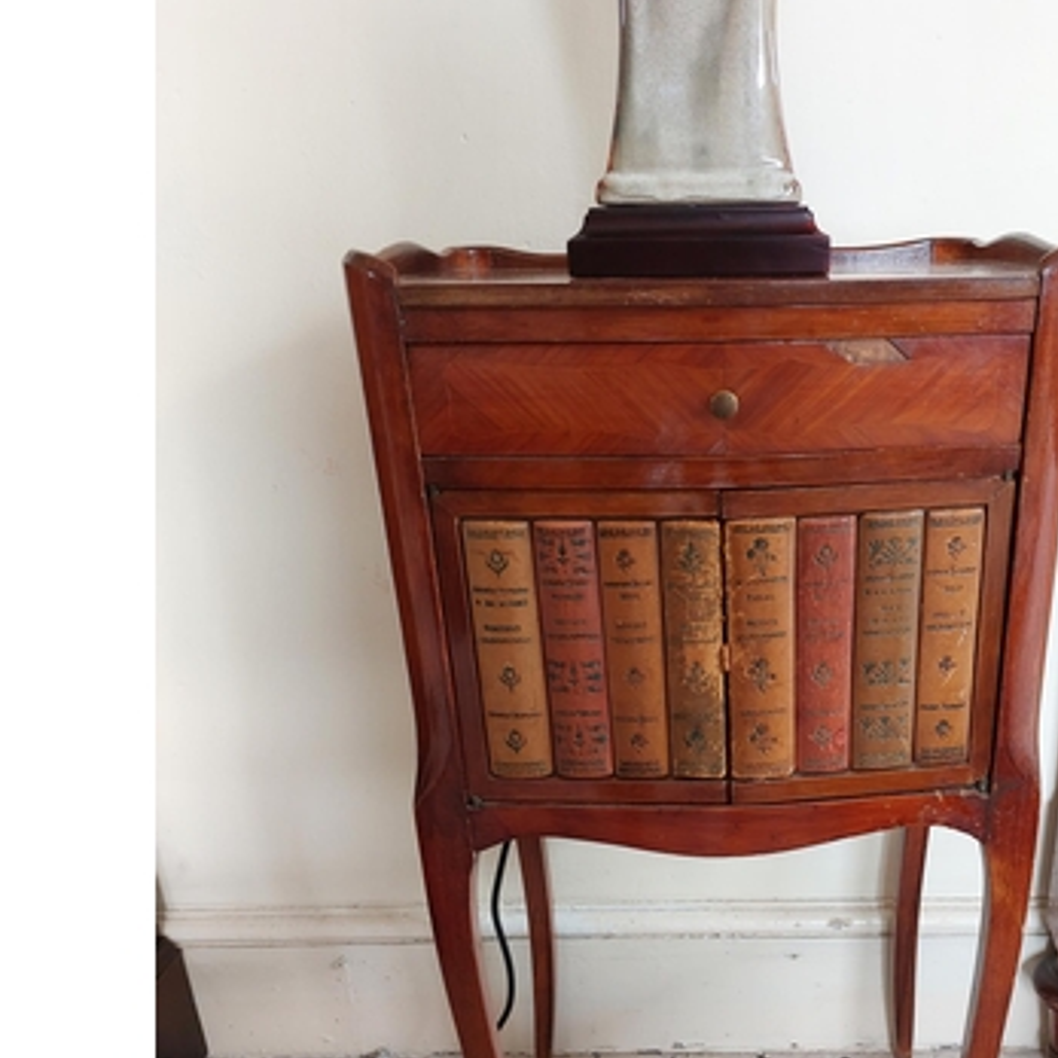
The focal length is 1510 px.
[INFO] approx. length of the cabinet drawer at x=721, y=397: 353 mm.
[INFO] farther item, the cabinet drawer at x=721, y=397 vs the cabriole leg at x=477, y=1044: The cabriole leg.
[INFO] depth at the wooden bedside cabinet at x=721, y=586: 916 mm.
